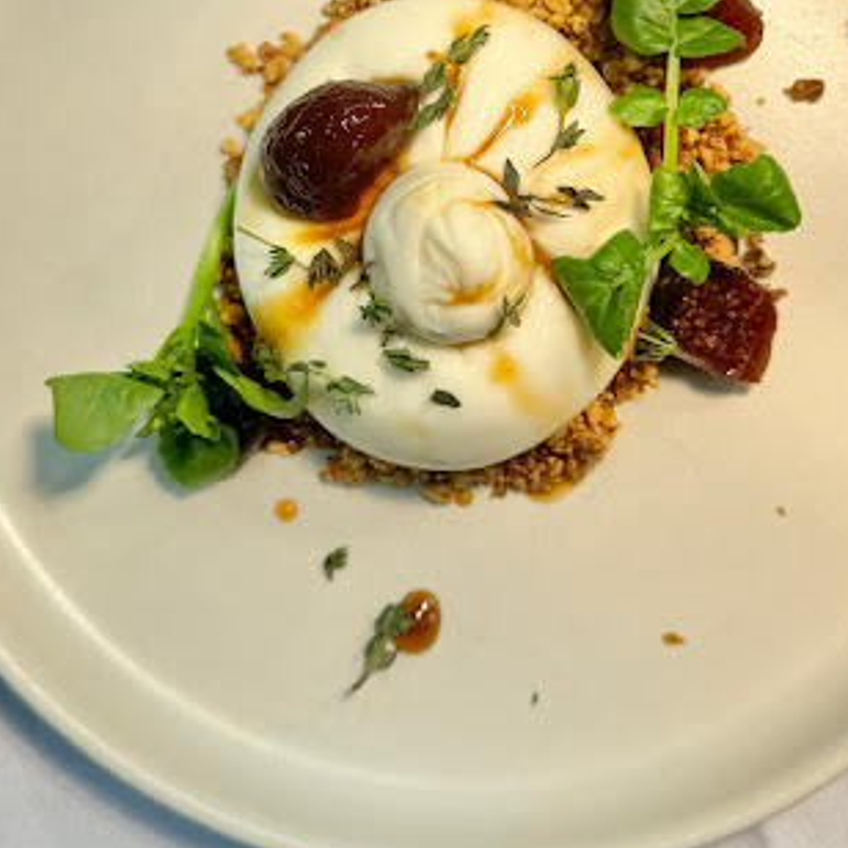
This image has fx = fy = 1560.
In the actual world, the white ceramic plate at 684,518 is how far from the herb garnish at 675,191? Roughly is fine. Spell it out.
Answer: Seventy-two millimetres.
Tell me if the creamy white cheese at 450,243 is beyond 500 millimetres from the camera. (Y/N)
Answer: N.
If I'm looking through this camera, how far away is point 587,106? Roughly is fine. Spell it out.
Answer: Three hundred fifteen millimetres.
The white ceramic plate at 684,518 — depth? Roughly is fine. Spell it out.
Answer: Three hundred twenty-nine millimetres.
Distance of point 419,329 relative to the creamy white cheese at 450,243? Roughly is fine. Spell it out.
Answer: Twenty-one millimetres.
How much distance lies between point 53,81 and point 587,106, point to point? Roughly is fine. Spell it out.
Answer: One hundred sixteen millimetres.
